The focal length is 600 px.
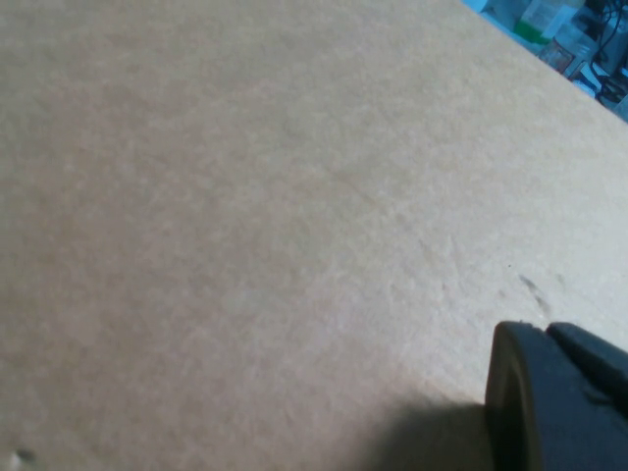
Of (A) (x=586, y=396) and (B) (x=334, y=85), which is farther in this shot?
(B) (x=334, y=85)

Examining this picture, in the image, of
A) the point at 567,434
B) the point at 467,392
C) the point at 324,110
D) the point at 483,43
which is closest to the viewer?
the point at 567,434

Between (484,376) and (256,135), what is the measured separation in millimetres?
72

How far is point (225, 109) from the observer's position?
0.139m

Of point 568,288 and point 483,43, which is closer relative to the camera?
point 568,288

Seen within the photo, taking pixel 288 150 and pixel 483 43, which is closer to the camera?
pixel 288 150

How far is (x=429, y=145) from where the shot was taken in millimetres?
165

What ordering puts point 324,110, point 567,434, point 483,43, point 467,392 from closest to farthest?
point 567,434 < point 467,392 < point 324,110 < point 483,43

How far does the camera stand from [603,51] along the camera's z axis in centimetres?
105.3

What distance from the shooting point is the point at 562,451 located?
72mm

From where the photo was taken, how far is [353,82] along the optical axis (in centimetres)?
17.0

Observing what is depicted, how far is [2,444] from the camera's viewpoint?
0.254 feet

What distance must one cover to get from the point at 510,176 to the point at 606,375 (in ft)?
0.294

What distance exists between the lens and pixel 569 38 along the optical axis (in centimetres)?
99.7

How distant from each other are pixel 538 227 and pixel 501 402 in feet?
0.222

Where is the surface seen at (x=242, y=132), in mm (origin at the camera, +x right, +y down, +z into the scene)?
(-17, -25, 137)

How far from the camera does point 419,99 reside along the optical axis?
0.589ft

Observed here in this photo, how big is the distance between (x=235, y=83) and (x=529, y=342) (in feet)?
0.299

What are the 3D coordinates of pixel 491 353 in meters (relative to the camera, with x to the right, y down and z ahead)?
(0.035, 0.023, 0.120)

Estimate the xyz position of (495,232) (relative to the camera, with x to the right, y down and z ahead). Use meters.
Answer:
(0.045, -0.002, 0.152)

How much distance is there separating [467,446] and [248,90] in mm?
95

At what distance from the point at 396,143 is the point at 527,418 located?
0.304ft

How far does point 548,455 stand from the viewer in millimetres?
71
